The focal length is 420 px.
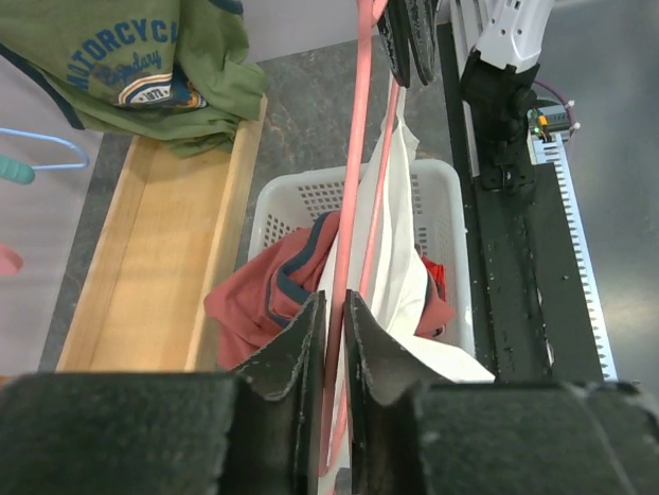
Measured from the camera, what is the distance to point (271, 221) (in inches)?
22.63

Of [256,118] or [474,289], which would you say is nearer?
[474,289]

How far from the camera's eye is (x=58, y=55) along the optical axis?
0.558 m

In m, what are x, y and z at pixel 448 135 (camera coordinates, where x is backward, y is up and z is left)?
(-0.647, 0.177, -0.187)

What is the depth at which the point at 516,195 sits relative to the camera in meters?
0.573

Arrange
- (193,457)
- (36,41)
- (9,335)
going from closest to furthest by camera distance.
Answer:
(193,457)
(36,41)
(9,335)

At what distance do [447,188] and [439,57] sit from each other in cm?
33.8

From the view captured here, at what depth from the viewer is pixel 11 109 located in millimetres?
716

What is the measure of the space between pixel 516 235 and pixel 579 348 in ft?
0.522

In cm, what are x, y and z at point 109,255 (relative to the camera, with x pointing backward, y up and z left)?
(-70.6, -1.4, 37.2)

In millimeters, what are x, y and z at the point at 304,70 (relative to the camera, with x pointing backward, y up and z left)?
(-792, 338, 47)

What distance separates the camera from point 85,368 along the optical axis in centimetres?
65.3

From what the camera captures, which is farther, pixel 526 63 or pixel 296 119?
pixel 296 119

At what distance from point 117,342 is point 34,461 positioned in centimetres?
72.2

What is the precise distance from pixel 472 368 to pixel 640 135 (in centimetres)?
42.6

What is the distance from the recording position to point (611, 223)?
1.723 ft

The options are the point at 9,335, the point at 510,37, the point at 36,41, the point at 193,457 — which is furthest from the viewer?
the point at 9,335

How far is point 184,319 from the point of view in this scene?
64.7 cm

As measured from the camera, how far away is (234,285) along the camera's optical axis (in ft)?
1.570

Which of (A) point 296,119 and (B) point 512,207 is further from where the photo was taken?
(A) point 296,119

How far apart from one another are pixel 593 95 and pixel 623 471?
721mm

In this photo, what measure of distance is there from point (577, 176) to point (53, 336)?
870 mm

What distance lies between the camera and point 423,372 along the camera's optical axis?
0.079m
